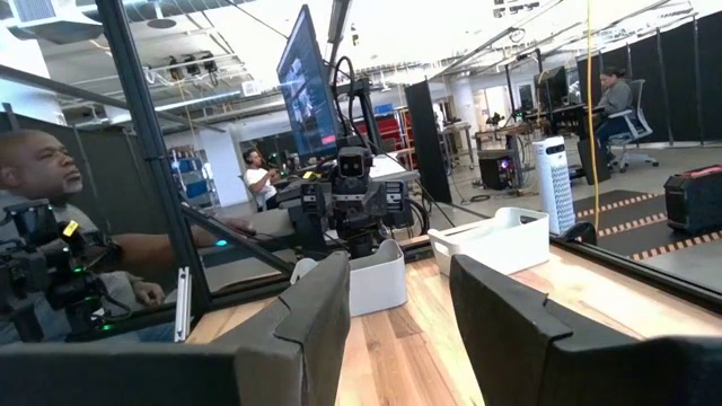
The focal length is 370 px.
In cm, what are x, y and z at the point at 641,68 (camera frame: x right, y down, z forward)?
(340.7, -169.3, 448.2)

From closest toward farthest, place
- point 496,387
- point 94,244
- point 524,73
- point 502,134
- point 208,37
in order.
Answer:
point 496,387, point 94,244, point 208,37, point 502,134, point 524,73

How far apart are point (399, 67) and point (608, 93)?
2.476 m

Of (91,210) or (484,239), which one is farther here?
(91,210)

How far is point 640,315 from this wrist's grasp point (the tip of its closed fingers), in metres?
0.481

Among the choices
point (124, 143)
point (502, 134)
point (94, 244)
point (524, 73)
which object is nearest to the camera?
point (94, 244)

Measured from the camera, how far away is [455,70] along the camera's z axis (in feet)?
16.113

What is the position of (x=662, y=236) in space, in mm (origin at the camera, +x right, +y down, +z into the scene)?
(2194, 230, 2678)

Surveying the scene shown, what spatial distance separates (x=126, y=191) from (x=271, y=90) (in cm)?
248.6

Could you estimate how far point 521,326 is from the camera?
65mm

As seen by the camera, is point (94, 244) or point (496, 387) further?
point (94, 244)

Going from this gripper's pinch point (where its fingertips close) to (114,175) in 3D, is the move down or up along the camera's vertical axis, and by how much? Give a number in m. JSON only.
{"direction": "up", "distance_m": 0.214}

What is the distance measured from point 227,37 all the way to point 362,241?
4281 mm

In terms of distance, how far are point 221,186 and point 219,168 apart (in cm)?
22.0

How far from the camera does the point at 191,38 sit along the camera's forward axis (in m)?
4.159

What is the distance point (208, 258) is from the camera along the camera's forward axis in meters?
0.855

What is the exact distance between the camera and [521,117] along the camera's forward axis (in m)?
4.699

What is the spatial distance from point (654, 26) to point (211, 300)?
562.1 cm

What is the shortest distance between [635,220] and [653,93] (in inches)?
93.10

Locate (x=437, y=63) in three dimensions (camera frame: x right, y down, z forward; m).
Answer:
(0.943, -1.860, 4.814)

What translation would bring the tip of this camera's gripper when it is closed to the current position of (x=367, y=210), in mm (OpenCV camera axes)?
(-8, -10, 511)

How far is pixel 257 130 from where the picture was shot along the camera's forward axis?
4562 mm

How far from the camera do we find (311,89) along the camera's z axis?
1131mm

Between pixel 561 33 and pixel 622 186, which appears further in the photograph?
pixel 561 33

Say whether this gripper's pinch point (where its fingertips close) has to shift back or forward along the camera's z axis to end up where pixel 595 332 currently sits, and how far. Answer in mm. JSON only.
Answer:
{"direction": "back", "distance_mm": 49}

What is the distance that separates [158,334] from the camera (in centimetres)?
72.2

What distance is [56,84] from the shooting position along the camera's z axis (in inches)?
120.86
